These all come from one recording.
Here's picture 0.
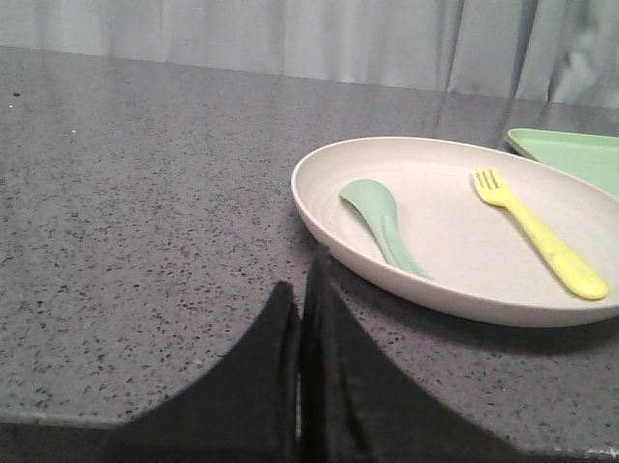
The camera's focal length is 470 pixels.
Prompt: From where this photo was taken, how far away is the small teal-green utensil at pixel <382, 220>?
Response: 29.9 cm

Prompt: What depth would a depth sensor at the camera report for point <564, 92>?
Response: 75.9 cm

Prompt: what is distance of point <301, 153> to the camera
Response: 43.9 cm

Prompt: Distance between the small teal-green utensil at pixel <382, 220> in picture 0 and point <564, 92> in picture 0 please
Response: 61.3 cm

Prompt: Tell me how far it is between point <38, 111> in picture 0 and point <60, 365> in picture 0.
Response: 35.7 cm

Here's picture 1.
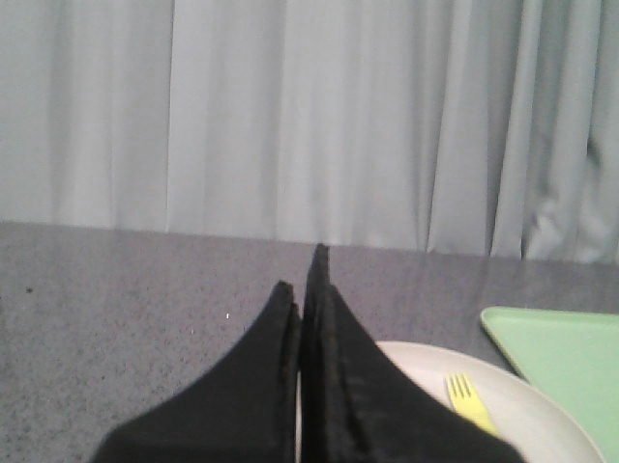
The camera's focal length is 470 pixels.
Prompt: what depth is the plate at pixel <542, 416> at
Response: 37.5 cm

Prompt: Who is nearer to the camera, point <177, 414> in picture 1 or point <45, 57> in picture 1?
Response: point <177, 414> in picture 1

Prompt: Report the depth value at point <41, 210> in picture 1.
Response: 77.6 cm

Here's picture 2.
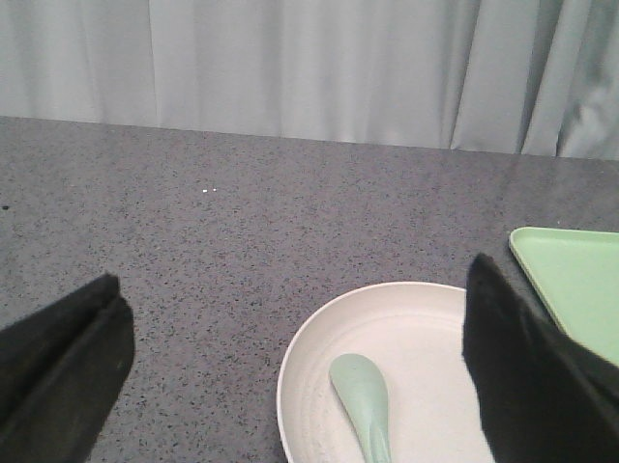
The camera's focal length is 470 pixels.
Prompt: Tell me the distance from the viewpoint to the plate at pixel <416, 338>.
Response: 37.3 cm

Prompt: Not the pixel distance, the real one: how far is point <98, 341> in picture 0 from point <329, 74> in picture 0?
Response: 61.4 cm

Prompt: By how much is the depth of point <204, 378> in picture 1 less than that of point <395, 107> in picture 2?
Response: 61.9 cm

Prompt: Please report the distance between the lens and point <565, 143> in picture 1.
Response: 76.6 cm

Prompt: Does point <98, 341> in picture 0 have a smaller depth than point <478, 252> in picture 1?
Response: yes

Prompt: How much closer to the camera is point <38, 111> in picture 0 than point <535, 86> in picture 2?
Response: 21.0 cm

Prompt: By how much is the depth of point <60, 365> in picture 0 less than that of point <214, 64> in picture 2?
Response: 47.5 cm

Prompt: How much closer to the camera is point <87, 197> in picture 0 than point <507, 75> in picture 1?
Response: 42.9 cm

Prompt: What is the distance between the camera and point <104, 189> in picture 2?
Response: 54.1 cm

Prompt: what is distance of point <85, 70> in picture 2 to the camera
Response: 66.7 cm

